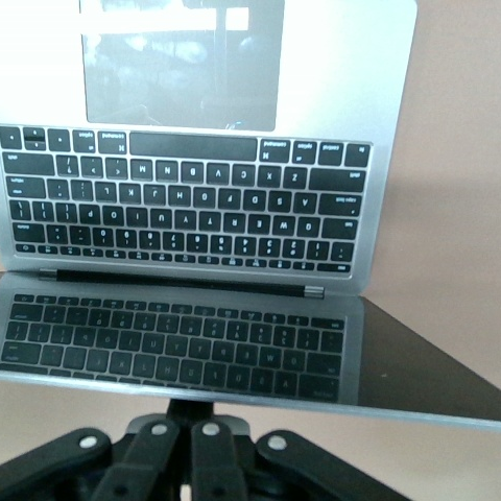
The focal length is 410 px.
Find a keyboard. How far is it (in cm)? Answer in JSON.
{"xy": [270, 204], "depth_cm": 30.4}
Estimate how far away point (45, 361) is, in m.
0.15
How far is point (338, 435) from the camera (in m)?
0.39
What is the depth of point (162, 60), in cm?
27.3
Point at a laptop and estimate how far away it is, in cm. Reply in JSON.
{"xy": [187, 151], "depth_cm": 29.4}
